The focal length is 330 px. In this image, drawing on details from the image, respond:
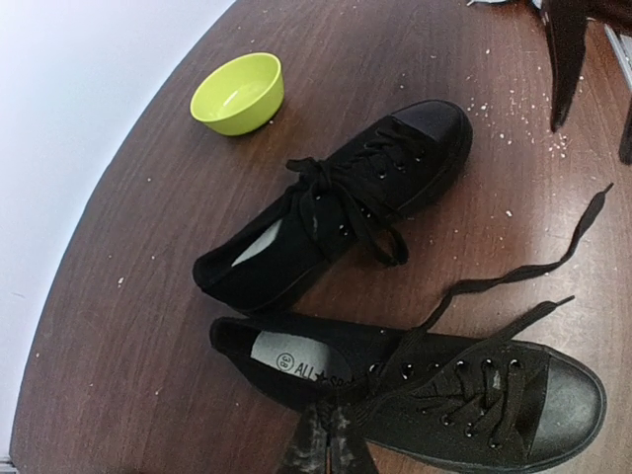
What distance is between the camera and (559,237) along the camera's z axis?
219 mm

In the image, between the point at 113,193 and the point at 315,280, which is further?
the point at 113,193

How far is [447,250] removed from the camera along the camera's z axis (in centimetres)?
24.3

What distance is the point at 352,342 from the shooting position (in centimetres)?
18.3

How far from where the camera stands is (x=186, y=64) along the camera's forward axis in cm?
50.4

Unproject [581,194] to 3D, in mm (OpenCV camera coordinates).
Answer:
(220, -45, 225)

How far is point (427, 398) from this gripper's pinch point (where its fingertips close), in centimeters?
9.4

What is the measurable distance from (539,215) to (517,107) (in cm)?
12.5

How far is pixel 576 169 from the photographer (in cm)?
23.4

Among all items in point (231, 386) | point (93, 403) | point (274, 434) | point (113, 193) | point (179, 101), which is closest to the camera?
point (274, 434)

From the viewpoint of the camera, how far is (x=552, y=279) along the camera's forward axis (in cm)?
20.9

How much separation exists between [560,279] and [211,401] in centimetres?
29.4

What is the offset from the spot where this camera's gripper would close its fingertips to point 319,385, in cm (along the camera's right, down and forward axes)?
(-0.4, 2.6, 8.6)

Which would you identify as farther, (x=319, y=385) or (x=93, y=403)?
(x=93, y=403)

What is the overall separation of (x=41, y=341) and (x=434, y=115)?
1.841ft

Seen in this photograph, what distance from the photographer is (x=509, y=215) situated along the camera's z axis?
238 mm

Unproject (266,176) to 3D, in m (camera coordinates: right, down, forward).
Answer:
(-0.059, -0.071, 0.326)

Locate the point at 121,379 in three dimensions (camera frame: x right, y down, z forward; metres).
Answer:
(-0.209, 0.136, 0.281)

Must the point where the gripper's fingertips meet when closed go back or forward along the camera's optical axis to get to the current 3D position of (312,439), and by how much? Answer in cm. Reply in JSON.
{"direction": "back", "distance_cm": 2.1}

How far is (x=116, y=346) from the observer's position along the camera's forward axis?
0.300 m

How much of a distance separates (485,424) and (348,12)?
53.9 centimetres

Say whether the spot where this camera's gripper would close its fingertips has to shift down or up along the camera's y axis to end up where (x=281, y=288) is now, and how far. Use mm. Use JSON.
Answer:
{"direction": "up", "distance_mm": 24}

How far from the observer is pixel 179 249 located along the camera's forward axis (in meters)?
0.322

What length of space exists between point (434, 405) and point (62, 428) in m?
0.423

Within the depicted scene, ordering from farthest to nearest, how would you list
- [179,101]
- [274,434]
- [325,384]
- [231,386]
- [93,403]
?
[179,101], [93,403], [231,386], [274,434], [325,384]

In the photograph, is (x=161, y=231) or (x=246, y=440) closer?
(x=246, y=440)

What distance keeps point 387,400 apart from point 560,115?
0.182 meters
